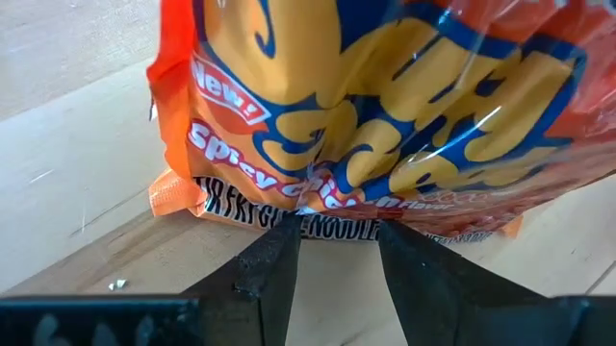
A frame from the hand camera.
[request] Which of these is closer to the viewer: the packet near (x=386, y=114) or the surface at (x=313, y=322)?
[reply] packet near (x=386, y=114)
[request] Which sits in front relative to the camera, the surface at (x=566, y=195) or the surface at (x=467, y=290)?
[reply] surface at (x=467, y=290)
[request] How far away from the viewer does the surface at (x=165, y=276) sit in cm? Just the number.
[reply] 9.2
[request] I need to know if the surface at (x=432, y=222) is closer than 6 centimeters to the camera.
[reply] no
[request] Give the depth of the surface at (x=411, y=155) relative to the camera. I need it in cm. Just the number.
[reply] 6.7
